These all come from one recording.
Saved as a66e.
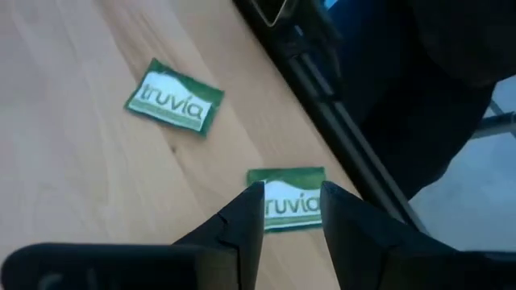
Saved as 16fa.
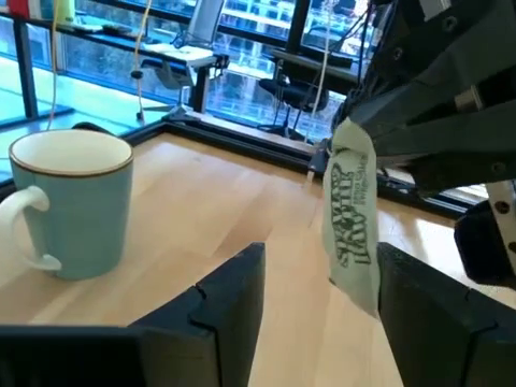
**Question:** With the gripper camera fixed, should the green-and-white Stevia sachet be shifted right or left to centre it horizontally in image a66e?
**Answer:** right

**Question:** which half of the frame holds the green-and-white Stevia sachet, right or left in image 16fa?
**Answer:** right

